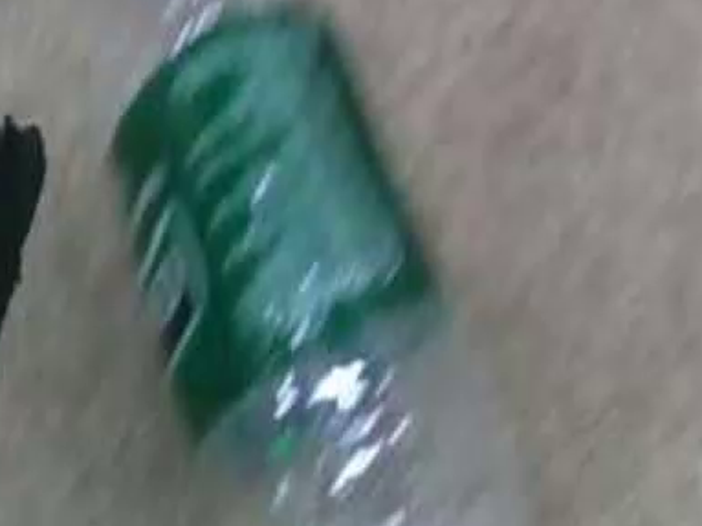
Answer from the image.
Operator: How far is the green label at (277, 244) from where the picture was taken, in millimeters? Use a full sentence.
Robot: The estimated depth of the green label at (277, 244) from the camera is 160 mm.
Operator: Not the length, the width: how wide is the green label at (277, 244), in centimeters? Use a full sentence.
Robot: The span of the green label at (277, 244) from edge to edge is 5.0 cm.
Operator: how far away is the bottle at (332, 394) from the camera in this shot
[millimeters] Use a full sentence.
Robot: The bottle at (332, 394) has a depth from the camera of 160 mm.
